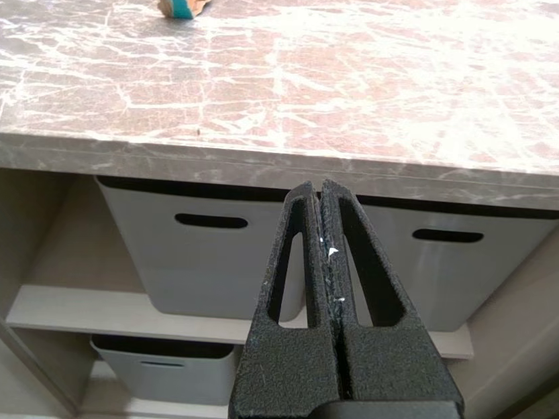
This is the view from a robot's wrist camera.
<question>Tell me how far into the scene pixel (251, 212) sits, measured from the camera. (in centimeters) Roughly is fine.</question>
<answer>approx. 46 cm</answer>
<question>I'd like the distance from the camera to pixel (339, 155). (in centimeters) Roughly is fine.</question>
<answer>approx. 31 cm</answer>
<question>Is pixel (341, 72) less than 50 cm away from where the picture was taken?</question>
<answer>yes</answer>
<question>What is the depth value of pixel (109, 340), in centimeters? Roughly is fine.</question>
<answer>approx. 78 cm</answer>
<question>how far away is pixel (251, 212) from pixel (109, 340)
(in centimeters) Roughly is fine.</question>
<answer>approx. 49 cm</answer>
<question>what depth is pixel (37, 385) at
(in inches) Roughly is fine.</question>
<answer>approx. 31 in</answer>
